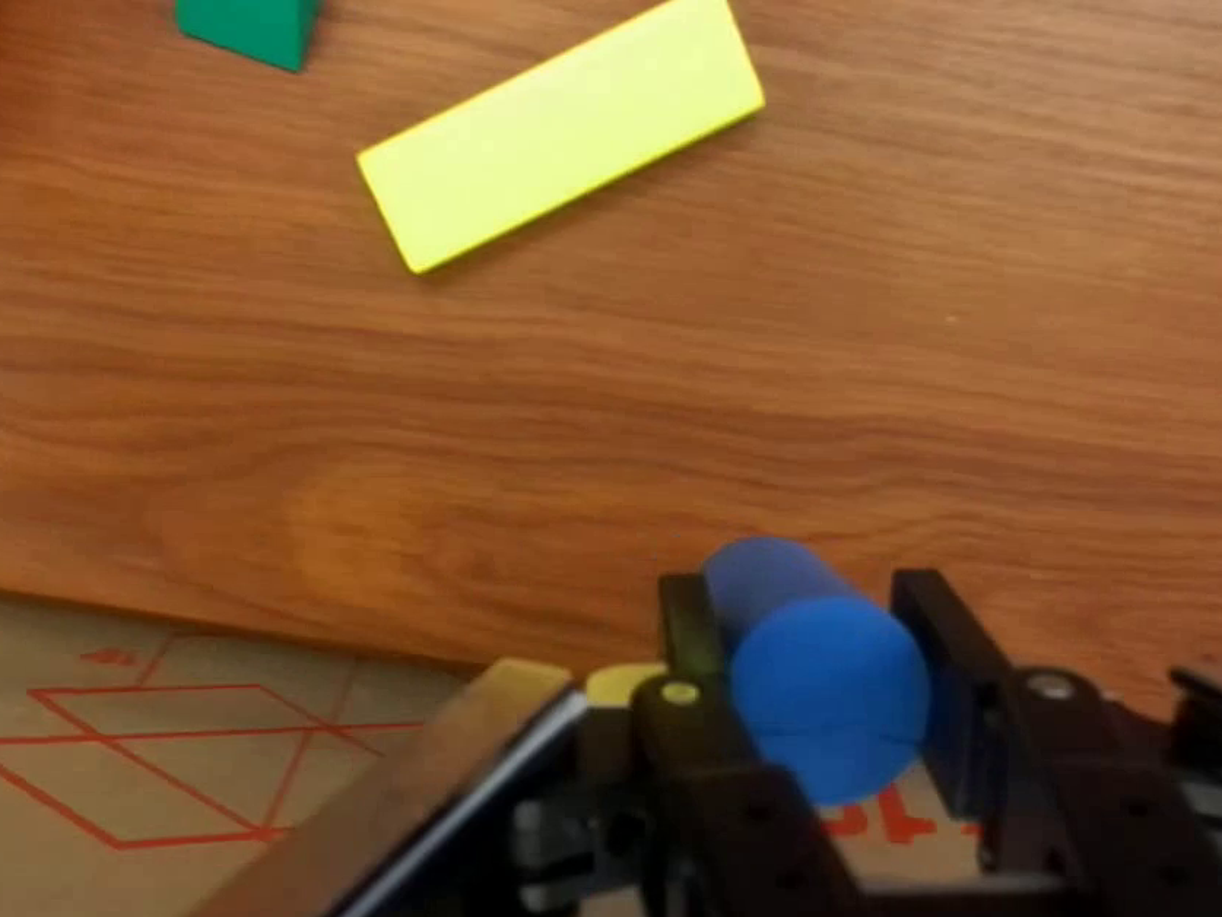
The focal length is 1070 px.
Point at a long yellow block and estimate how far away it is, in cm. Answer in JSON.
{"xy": [643, 89], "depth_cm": 24.8}
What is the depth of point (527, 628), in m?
0.299
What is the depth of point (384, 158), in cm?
25.0
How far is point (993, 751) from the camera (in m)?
0.129
